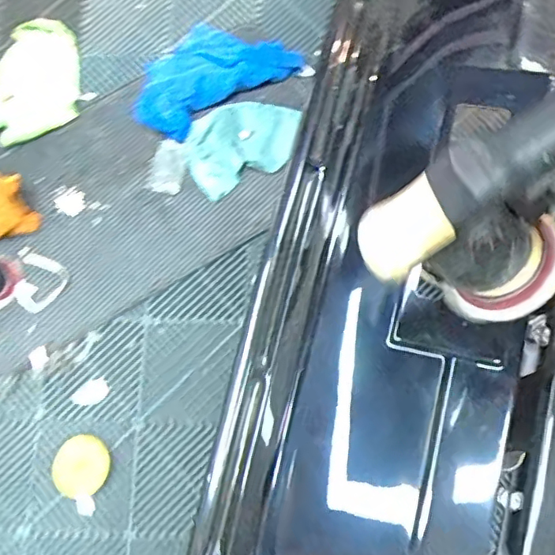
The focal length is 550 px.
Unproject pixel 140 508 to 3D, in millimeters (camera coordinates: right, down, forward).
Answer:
(-248, 420, 1006)

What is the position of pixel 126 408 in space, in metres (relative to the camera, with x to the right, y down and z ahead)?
(-0.286, 0.248, 1.049)

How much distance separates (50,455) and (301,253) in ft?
2.310

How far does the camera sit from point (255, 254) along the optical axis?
110.9 centimetres

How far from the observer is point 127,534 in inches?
39.08

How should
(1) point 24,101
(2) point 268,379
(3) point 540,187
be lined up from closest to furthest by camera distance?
1. (3) point 540,187
2. (2) point 268,379
3. (1) point 24,101

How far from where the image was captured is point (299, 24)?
1.169 m

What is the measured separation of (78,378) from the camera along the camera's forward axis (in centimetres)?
106.1

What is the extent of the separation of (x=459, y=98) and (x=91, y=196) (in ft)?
2.476

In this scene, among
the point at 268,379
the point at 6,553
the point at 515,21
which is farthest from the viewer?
the point at 6,553

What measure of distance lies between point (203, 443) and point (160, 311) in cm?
26.4

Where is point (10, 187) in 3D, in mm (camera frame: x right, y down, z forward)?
(-516, -174, 1067)

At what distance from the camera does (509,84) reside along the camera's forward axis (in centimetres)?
65.3

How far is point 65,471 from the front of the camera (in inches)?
39.54

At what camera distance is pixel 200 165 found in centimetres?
111.9

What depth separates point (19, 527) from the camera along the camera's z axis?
3.290 ft

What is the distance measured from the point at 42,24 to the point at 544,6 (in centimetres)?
96.6

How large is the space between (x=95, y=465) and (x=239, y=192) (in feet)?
1.923

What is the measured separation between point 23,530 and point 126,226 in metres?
0.592

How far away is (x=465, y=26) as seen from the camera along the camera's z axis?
27.50 inches

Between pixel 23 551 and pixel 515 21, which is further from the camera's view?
pixel 23 551

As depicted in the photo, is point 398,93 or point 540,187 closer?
point 540,187

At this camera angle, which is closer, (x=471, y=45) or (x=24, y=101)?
(x=471, y=45)
